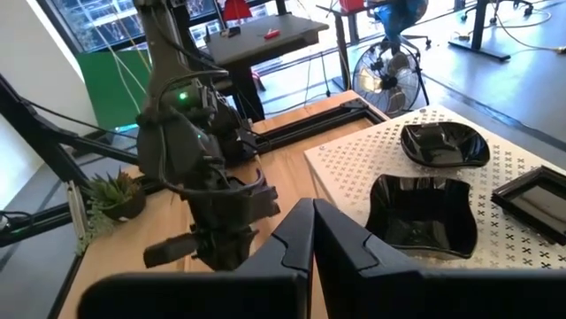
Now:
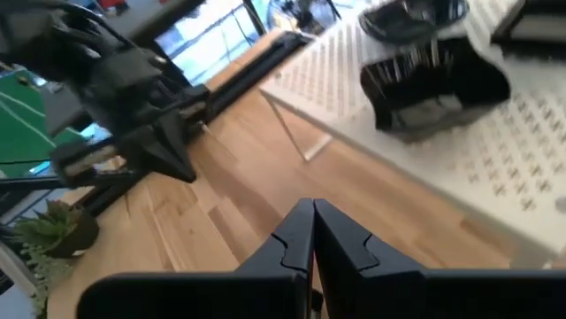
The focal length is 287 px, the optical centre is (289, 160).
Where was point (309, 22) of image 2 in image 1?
[391, 87]
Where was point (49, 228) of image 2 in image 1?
[113, 193]
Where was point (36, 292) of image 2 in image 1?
[84, 237]
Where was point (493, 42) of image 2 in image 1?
[492, 200]
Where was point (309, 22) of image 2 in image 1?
[392, 87]
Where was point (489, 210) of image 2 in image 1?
out of view
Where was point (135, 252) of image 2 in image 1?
[163, 237]
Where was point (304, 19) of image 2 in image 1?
[389, 82]
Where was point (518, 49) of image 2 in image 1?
[515, 213]
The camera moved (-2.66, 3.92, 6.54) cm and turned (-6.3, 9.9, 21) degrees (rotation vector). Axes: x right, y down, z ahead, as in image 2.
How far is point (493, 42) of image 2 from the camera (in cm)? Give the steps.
In image 1: (492, 200)
Lens distortion: small
With the camera's turn undone = (492, 200) rotated by (6.3, -9.9, -21) degrees = (422, 107)
Parallax in x = 422 - 493 = -71 px
Pixels from centre = 422 - 289 = 133 px
Depth = (focal length · move right - pixels from centre · move ahead) / parallax = (287 · (-2.66) - 133 · 6.54) / (-71) = (-763.42 - 869.82) / (-71) = -1633.24 / (-71) = 23.0 cm
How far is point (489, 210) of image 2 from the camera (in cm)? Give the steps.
In image 1: out of view, so can't triangulate
Depth ≈ 17.3 cm
